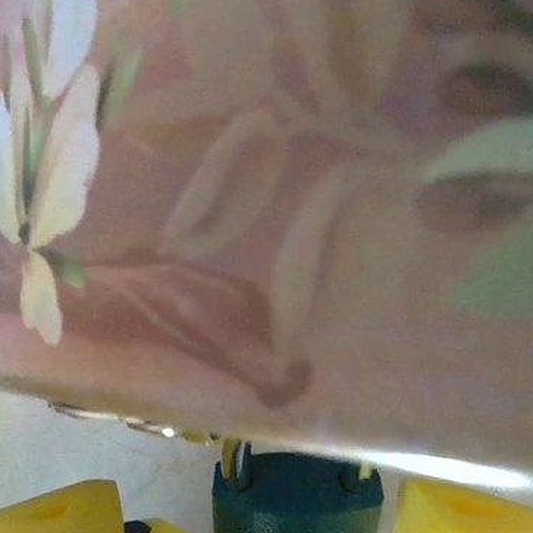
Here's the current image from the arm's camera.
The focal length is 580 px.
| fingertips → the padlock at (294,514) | 12 millimeters |
